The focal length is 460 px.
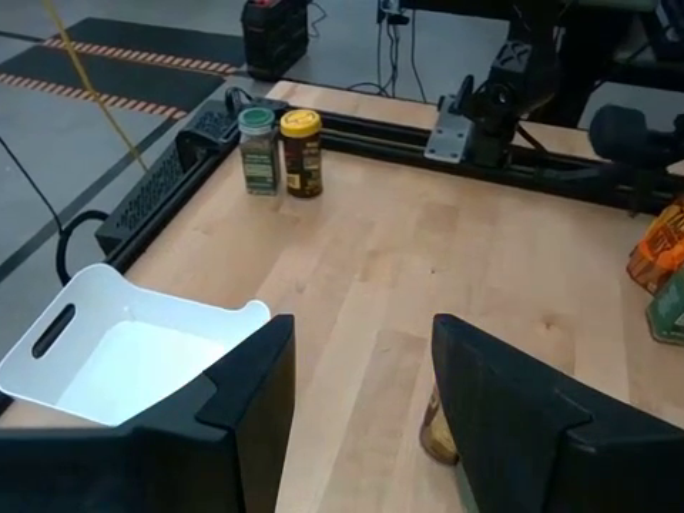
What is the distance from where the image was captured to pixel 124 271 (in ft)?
1.715

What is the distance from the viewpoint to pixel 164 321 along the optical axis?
18.12 inches

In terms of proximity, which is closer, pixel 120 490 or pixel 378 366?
pixel 120 490

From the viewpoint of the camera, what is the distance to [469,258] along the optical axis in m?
0.551

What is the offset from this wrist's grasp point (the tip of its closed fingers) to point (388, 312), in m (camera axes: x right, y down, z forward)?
(0.044, 0.040, 0.384)

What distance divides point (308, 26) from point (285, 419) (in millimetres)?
3124

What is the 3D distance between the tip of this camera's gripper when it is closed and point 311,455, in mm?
317

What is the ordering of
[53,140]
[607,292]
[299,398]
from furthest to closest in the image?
1. [53,140]
2. [607,292]
3. [299,398]

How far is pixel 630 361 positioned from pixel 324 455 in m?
0.312

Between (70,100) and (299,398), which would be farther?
(70,100)

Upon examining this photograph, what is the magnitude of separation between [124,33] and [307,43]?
1330 mm

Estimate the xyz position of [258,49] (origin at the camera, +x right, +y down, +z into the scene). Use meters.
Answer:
(-0.457, -1.134, 2.507)

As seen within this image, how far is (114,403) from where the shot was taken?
411mm

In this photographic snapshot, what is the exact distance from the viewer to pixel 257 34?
8.069ft

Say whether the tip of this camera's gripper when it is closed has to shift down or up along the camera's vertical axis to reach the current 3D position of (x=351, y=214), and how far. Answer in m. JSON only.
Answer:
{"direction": "up", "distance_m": 0.075}

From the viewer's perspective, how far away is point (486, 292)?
51.5 cm

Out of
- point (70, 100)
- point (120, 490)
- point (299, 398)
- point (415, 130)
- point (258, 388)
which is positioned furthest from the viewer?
point (70, 100)

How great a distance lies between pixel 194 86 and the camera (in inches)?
102.15

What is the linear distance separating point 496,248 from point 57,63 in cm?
326.3

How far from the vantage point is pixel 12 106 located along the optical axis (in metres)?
2.470

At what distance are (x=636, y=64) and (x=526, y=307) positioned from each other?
0.561 metres

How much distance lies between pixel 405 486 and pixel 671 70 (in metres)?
0.799

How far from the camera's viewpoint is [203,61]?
2810 millimetres

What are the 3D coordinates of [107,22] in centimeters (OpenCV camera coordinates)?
(-170.8, -170.9, 326.9)

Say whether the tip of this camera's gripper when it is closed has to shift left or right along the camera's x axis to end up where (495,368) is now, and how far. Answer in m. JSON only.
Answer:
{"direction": "right", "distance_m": 0.021}

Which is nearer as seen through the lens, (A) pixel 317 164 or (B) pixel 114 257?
(B) pixel 114 257

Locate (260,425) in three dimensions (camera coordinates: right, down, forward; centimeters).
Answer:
(-1.2, 2.6, 6.9)
